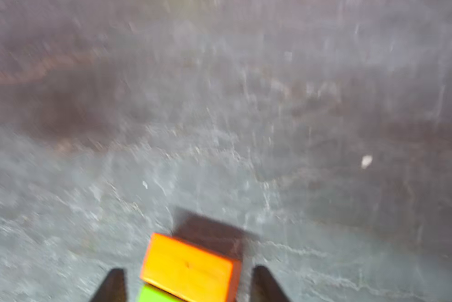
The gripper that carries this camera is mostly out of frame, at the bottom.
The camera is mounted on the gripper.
<question>depth of the orange block at (196, 274)
Give it in centimeters.</question>
<answer>Approximately 19.8 centimetres.</answer>
<question>am I lined up on the orange block at (196, 274) to within 4 centimetres</question>
<answer>No.</answer>
